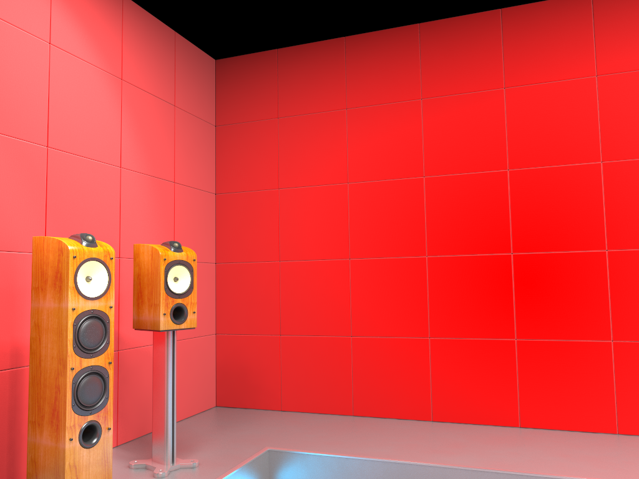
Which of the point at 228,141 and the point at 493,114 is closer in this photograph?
the point at 493,114

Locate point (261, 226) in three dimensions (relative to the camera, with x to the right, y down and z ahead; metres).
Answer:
(-0.41, -0.09, 3.84)

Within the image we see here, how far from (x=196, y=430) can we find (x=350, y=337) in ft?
3.57

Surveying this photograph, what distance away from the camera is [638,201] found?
120 inches

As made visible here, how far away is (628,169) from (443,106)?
3.64 feet

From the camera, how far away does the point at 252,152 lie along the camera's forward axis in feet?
12.8

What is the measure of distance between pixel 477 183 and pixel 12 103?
8.17ft

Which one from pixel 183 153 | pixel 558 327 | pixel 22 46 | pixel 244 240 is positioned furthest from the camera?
pixel 244 240

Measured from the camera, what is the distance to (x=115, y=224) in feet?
9.82

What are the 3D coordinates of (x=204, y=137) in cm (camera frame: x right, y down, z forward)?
(-80, -72, 388)

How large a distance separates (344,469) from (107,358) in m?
1.28

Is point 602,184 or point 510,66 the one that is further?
point 510,66

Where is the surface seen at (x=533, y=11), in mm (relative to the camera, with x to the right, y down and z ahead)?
(1281, -1363, 3307)

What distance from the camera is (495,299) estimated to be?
10.7 ft

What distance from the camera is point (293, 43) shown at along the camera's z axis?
386 cm

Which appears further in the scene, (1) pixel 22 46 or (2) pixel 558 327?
(2) pixel 558 327

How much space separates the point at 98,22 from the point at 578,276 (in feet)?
9.75

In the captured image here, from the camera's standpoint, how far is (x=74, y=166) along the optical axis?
8.99 feet

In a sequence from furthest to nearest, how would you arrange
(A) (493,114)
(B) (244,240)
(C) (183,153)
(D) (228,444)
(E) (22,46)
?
(B) (244,240) > (C) (183,153) > (A) (493,114) > (D) (228,444) > (E) (22,46)

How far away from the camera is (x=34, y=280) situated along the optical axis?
212cm

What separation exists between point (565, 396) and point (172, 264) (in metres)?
2.26

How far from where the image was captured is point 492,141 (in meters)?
3.34

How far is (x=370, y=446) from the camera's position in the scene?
9.39 ft
